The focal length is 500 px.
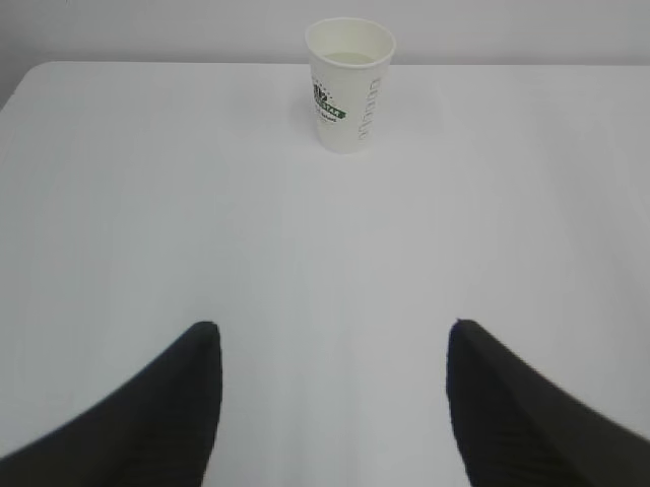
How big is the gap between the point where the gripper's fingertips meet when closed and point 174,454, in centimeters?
4.3

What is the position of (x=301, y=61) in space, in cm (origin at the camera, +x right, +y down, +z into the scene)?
(-3.2, -22.5, 68.2)

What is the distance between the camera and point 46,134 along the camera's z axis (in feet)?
1.81

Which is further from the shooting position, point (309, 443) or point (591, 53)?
point (591, 53)

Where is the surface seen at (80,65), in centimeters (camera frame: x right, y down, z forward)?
(-31.1, -20.6, 64.2)

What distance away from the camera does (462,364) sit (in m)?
0.11

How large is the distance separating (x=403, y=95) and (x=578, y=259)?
0.916ft

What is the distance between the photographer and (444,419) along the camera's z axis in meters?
0.35

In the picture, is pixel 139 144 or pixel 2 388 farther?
pixel 139 144

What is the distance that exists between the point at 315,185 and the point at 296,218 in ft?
0.16

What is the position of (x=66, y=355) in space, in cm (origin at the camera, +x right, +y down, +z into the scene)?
(-19.5, 9.7, 38.1)

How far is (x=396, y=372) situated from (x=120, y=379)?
204 millimetres

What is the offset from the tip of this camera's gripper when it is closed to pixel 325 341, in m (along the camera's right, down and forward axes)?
(-0.002, 0.058, 0.271)

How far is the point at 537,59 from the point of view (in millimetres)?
683

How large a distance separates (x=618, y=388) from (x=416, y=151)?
287 millimetres

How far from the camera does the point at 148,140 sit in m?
0.55

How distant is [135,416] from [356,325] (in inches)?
13.01

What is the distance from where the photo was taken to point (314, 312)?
1.337 ft

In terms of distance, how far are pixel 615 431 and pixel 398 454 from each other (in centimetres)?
29.0

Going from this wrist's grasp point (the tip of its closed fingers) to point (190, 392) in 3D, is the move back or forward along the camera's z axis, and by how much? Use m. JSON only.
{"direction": "back", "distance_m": 0.023}

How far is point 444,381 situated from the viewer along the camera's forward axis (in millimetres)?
371

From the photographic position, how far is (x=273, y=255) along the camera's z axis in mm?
446

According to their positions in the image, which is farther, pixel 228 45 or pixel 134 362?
pixel 228 45

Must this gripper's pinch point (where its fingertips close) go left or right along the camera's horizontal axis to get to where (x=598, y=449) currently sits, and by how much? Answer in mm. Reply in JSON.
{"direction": "right", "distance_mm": 35}

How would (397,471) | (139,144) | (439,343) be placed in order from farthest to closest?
(139,144), (439,343), (397,471)

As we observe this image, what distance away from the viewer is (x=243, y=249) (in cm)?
45.0

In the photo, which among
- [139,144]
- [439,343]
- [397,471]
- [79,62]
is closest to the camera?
[397,471]
